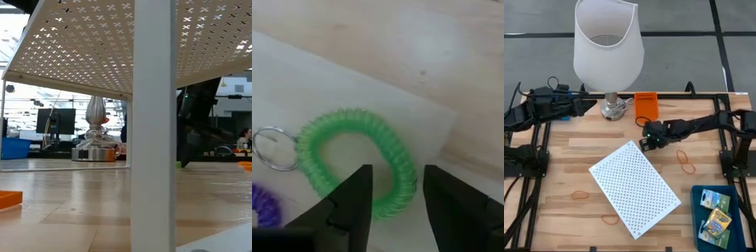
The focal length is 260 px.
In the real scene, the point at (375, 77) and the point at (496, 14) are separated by 1.9 in, point to point.
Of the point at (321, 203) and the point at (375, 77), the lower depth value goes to the point at (321, 203).
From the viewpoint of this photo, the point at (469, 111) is 3.8 in away.
